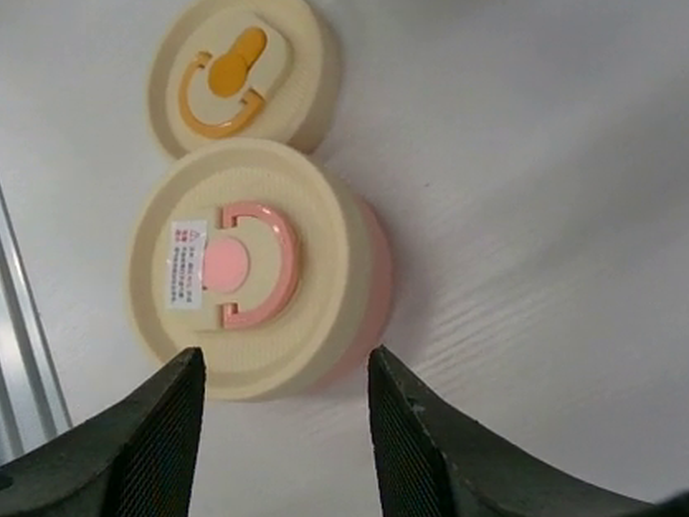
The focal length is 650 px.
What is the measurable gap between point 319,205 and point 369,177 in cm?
6.6

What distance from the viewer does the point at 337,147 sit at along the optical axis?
335 mm

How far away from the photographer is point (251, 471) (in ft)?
1.060

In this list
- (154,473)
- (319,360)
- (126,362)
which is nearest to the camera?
(154,473)

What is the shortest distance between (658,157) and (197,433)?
0.226m

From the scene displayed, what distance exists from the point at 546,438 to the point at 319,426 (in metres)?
0.104

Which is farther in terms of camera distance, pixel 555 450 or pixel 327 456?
pixel 327 456

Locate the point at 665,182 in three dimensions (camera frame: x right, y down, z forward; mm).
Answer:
(130, -31, 274)

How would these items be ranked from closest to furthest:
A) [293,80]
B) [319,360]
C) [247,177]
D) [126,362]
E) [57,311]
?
1. [319,360]
2. [247,177]
3. [293,80]
4. [126,362]
5. [57,311]

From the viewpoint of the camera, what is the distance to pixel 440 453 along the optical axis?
0.296 ft

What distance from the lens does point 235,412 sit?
33.3 cm

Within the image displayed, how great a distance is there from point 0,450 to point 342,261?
281 millimetres

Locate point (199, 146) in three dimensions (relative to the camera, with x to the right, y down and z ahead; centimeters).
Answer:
(-8.1, -6.2, 35.6)

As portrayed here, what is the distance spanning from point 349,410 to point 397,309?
5.3cm

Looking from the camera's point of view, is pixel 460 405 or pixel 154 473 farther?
pixel 460 405

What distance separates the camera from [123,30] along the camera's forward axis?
1.337ft

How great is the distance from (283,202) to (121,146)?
0.171 metres

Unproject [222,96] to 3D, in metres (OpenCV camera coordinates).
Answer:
(-0.066, -0.087, 0.348)

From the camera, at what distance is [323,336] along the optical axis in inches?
9.93

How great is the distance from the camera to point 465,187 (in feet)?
1.003

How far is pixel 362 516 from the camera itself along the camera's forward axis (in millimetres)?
298

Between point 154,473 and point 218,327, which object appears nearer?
point 154,473

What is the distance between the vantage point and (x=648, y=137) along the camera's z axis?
0.916ft
